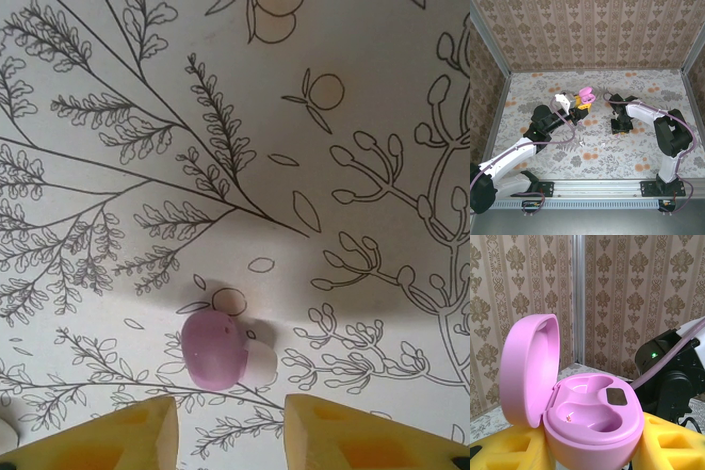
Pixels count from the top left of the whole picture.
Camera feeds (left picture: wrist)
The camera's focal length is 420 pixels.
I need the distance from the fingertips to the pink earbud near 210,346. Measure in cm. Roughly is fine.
2
